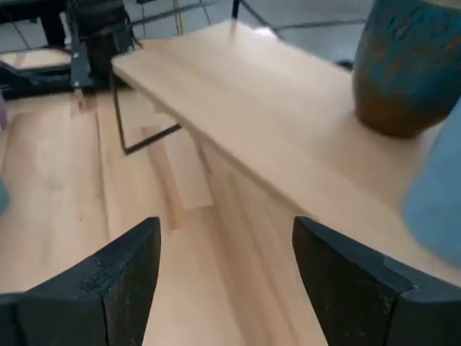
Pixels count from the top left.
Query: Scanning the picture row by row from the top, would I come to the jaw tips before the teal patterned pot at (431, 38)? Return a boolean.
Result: False.
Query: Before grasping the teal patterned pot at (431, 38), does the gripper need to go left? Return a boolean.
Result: False
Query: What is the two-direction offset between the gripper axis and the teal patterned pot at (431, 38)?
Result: Right by 0.136 meters; up by 0.068 meters.
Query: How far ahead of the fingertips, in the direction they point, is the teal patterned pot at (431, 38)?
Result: ~0.119 meters.
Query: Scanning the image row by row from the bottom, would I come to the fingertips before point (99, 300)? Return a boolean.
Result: False.
